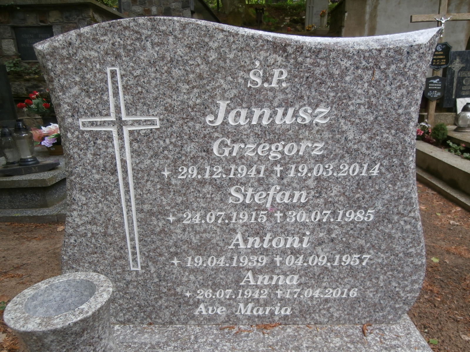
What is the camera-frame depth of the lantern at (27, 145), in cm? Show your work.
Opposite edges: (20, 119), (29, 165)
True size across the line of sight ≈ 30.9 cm
Apparent size = sqrt((29 - 20)^2 + (165 - 119)^2) = 47 px
Focal length ≈ 330 px
Distance = focal length * true size / apparent size = 330 * 30.9 / 47 = 217.0 cm
